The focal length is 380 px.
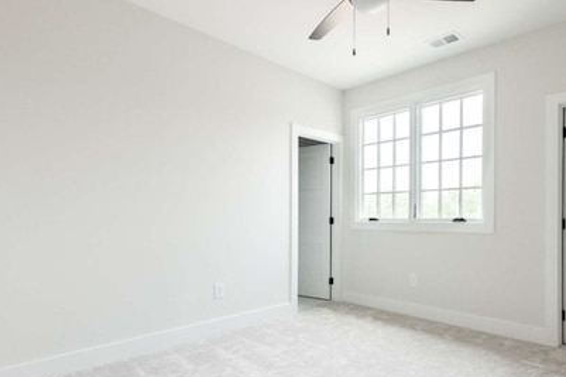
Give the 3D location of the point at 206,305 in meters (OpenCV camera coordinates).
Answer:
(-0.69, 1.12, 3.66)

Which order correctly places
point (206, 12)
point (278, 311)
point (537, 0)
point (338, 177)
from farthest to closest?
1. point (338, 177)
2. point (278, 311)
3. point (206, 12)
4. point (537, 0)

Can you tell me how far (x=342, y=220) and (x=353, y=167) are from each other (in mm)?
726

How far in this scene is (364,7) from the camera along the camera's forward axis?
91.6 inches

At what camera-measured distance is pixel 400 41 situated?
3.68 metres

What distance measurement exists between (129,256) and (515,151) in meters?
3.52

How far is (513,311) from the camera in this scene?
324 centimetres

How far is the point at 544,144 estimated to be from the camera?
3.18 metres

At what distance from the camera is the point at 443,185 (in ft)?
13.1

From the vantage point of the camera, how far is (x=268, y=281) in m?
4.17

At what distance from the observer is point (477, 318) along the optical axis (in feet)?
11.5

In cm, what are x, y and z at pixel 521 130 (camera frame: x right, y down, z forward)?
(222, -54, 334)

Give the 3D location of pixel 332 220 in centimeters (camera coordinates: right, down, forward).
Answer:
(70, 45, 514)

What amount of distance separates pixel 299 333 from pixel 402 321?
117 cm

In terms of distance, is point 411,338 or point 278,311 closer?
point 411,338

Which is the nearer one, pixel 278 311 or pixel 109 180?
pixel 109 180

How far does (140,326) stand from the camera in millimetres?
3265

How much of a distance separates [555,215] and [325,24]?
249 cm

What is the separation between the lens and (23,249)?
2.82 meters

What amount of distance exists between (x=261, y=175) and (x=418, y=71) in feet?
6.94

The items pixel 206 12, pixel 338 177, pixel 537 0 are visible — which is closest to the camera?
pixel 537 0

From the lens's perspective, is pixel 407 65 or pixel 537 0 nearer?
pixel 537 0

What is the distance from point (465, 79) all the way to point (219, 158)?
8.55 feet
